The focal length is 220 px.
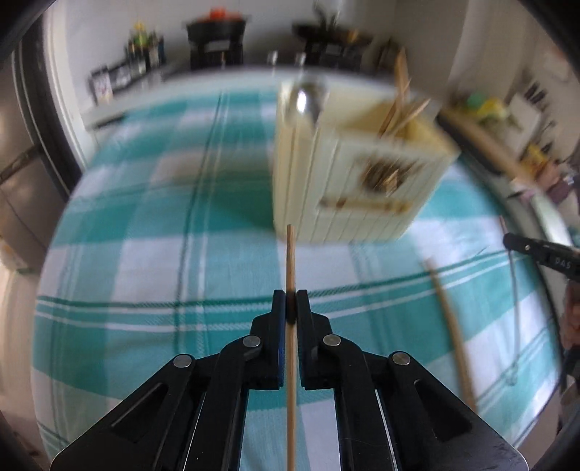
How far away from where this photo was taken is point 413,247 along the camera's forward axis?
0.25 m

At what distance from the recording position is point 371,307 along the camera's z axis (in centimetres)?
20.0

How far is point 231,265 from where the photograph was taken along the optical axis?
0.21 m

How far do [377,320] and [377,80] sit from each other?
2.565 feet

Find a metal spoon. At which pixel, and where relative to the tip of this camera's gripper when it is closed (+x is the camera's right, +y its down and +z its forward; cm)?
(308, 101), offset (2.3, -18.7, 8.3)

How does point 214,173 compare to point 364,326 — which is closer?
point 364,326

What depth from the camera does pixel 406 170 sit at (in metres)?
0.16

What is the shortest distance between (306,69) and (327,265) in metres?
0.63

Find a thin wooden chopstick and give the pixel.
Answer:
[290,253]

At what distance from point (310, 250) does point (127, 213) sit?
9.34 inches

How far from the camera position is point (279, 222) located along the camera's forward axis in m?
0.23

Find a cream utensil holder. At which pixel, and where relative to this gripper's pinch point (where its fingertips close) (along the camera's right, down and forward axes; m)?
[347,174], offset (0.047, -0.086, 0.035)

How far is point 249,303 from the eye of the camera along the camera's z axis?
0.636 feet

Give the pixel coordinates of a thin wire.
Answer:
[516,308]

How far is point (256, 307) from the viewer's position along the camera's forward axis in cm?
19.2

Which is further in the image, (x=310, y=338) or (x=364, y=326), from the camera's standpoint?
(x=364, y=326)

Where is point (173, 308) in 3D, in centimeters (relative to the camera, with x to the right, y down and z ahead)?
(-10.6, 6.3, 18.1)

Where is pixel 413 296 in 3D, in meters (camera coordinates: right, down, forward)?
(0.135, 0.061, 0.210)

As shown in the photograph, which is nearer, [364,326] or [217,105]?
[364,326]

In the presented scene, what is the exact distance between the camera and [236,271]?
0.21 meters

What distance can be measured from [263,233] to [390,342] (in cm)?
17.1
